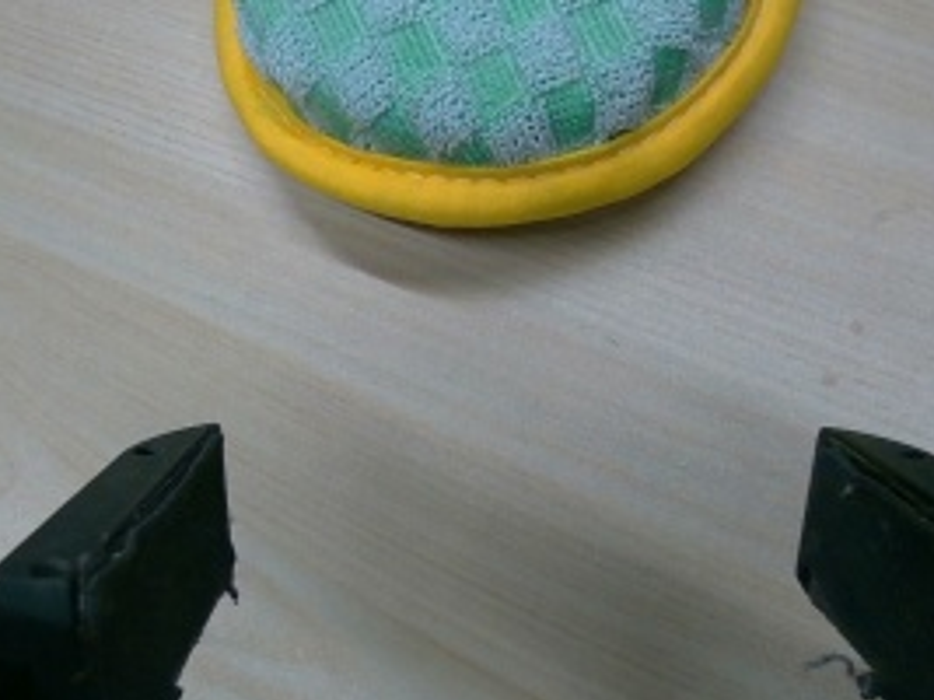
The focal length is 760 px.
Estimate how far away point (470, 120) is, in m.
0.131
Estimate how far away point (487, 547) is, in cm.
14.1
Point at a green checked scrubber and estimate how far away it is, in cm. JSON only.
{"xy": [467, 113], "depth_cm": 13.1}
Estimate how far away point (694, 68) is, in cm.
13.2
